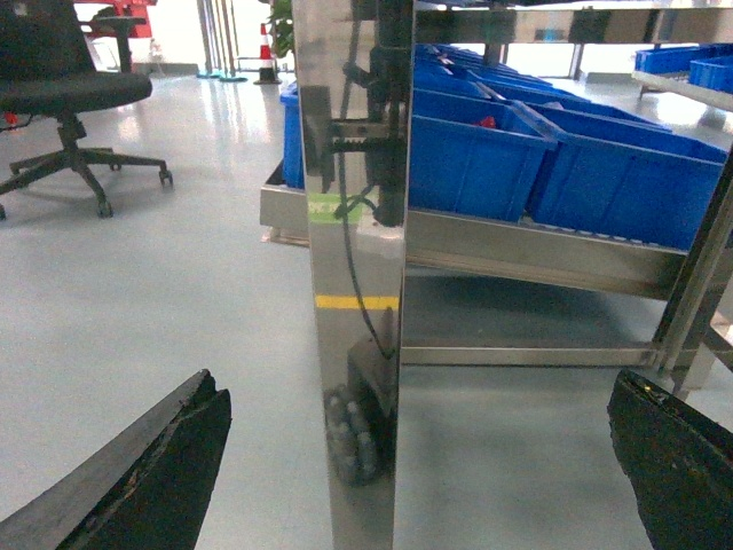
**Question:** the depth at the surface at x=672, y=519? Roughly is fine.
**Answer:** 8 cm

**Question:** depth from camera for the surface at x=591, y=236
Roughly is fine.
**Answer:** 85 cm

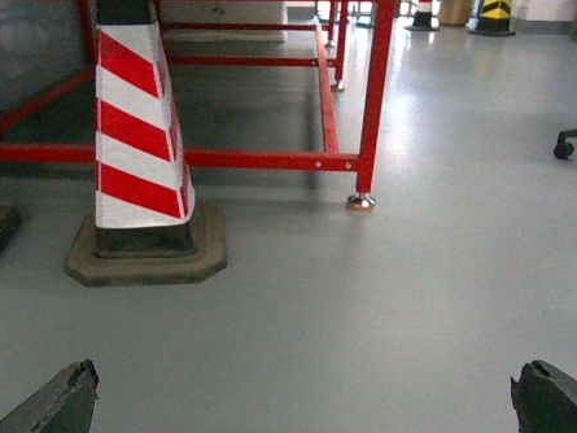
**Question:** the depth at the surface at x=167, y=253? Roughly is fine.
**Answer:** 116 cm

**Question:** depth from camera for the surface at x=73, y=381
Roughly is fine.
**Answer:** 9 cm

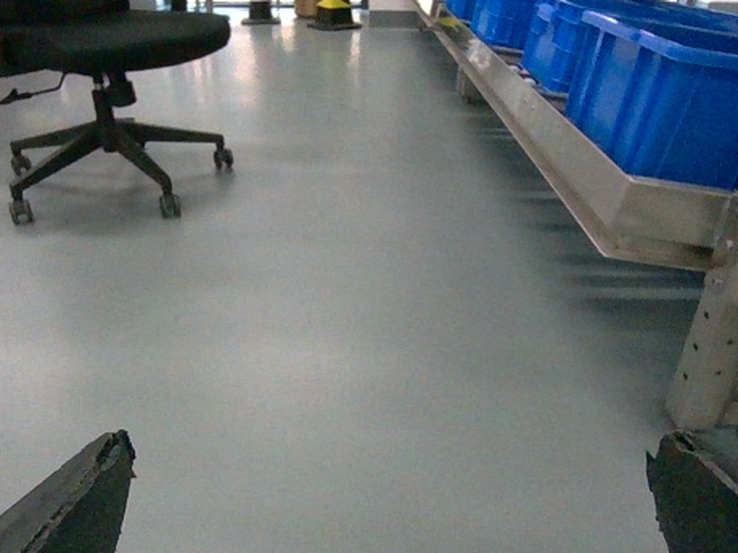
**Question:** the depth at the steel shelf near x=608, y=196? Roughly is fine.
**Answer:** 85 cm

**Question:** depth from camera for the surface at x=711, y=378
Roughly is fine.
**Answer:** 88 cm

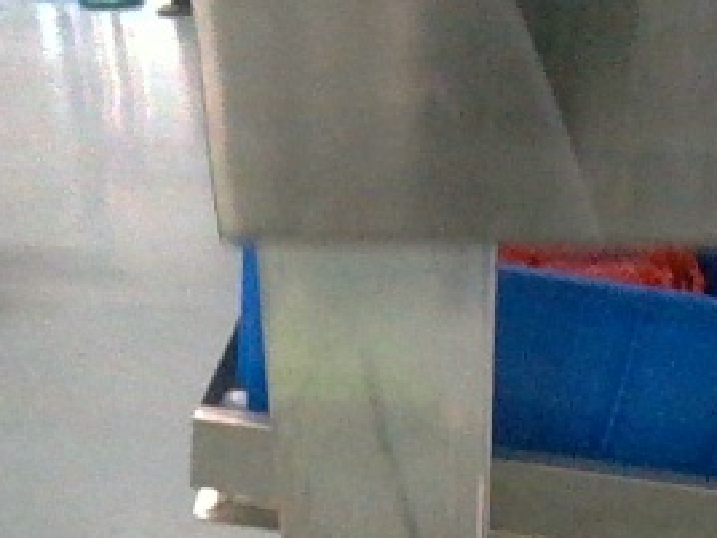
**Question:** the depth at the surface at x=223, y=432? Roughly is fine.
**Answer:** 88 cm

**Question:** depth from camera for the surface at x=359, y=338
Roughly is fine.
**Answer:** 19 cm

